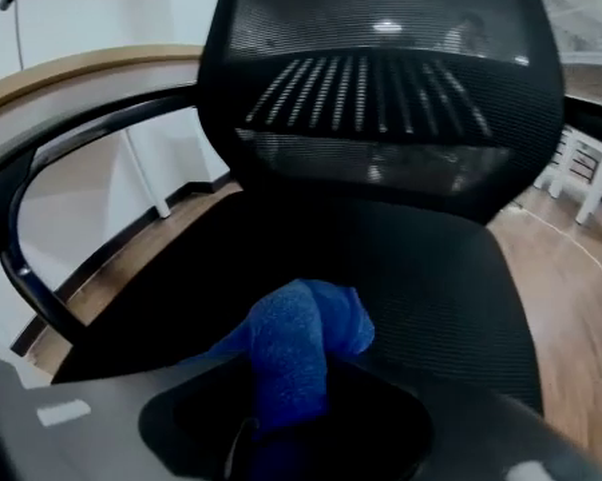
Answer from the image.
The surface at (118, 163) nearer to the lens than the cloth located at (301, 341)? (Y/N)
N.
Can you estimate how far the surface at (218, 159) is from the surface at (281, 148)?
139.7 cm.
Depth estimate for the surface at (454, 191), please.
24.8 cm.
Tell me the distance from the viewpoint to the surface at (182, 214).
128.8 cm.
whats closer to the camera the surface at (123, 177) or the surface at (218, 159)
The surface at (123, 177).
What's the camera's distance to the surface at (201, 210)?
131.4 cm.
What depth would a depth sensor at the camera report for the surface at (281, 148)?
29.9 cm.
